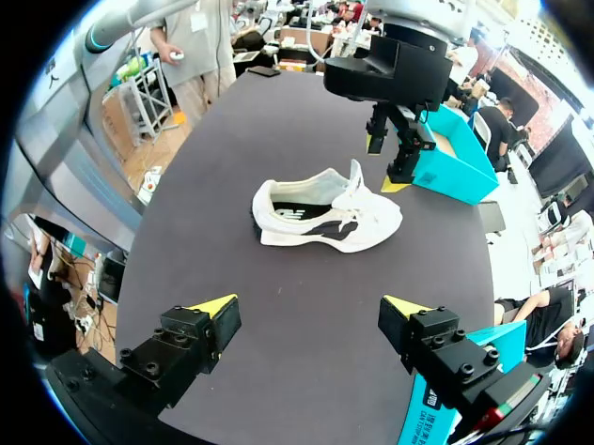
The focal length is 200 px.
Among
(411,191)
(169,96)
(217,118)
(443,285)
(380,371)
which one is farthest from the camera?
(169,96)

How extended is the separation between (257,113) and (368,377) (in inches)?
28.86

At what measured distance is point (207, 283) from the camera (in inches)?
12.63

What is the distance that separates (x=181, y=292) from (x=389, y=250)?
0.422 m

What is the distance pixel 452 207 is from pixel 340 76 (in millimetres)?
542

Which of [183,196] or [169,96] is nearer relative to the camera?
[183,196]

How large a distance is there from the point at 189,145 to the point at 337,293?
52.6cm

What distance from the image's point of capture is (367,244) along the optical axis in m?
0.357

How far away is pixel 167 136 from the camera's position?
59.23 inches

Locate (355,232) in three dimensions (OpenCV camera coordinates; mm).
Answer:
(104, 17, 340)

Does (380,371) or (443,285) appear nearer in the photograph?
(380,371)

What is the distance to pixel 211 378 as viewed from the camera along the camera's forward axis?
243 mm

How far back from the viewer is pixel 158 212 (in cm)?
37.1

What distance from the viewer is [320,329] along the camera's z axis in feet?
0.998

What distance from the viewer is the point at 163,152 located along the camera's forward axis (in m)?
1.413

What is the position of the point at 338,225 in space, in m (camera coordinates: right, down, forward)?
(0.069, 0.005, 0.320)

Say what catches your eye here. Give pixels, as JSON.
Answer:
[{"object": "white shoe tongue", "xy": [355, 180]}]

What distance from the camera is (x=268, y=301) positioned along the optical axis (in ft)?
1.048
